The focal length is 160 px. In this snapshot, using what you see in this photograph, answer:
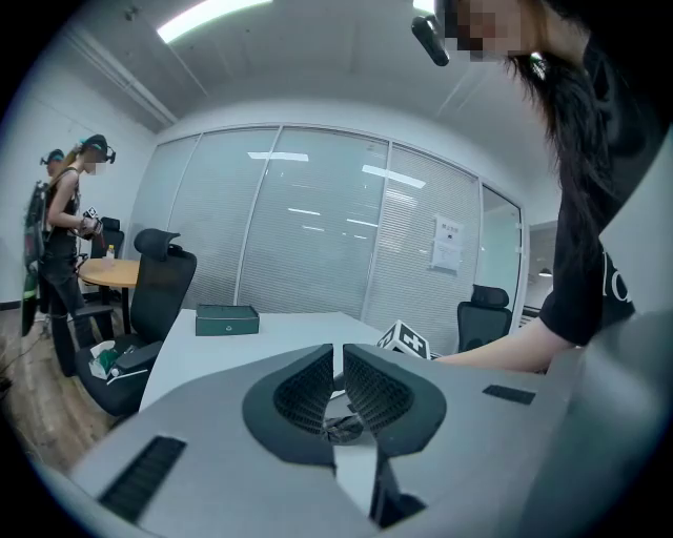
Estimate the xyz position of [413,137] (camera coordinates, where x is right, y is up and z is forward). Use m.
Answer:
(0.786, 1.350, 1.260)

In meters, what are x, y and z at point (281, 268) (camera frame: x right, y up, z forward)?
(-0.447, -0.003, 1.229)

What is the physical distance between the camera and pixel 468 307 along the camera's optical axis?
957 millimetres

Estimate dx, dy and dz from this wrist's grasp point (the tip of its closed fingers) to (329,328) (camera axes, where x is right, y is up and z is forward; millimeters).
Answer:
(-48, -264, 691)

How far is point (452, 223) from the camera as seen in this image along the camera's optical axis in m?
1.26

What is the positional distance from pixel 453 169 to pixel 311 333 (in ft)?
6.46

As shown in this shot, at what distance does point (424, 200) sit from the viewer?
1263 millimetres

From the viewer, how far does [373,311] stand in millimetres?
1251

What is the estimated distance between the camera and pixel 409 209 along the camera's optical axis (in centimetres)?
125.9

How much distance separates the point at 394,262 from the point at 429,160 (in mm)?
1119

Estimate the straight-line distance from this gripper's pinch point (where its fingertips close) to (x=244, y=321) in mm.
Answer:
575

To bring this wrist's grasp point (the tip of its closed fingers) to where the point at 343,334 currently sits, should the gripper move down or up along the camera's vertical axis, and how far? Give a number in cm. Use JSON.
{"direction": "down", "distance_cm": 27.8}

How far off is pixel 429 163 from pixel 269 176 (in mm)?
1521

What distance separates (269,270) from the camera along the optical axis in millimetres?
1225

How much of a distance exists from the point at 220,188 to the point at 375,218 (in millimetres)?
1459

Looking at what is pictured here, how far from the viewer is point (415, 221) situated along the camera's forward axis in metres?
1.26

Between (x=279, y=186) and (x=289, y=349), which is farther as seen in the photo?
(x=279, y=186)

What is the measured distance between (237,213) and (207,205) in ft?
1.22

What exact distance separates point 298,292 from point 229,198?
1063 millimetres

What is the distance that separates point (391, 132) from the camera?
1252 mm

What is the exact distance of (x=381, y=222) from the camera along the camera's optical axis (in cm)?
125.0

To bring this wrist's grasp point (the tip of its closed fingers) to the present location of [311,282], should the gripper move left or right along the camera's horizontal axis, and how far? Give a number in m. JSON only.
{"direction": "left", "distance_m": 0.208}

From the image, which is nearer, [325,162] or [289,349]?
[289,349]

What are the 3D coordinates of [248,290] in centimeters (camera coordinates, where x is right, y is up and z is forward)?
(-73.8, -18.8, 121.8)
